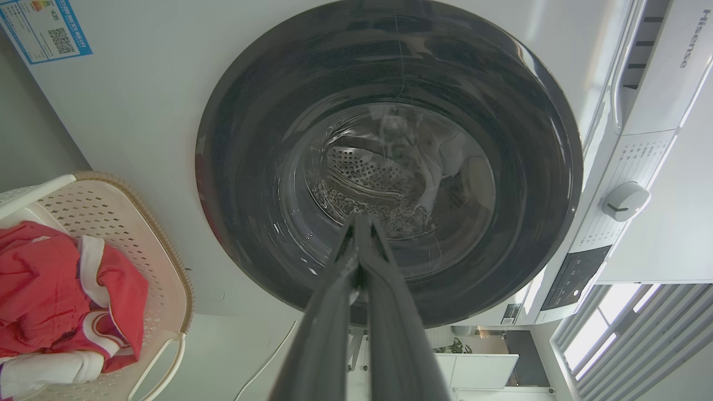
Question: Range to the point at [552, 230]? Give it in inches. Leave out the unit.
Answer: 13.1

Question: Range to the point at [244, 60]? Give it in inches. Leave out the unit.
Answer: 10.6

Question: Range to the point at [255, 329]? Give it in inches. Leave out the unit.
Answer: 38.9

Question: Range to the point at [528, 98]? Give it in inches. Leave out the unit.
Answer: 10.3

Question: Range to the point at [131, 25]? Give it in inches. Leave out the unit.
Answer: 11.2

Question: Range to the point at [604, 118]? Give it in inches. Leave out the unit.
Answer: 11.4

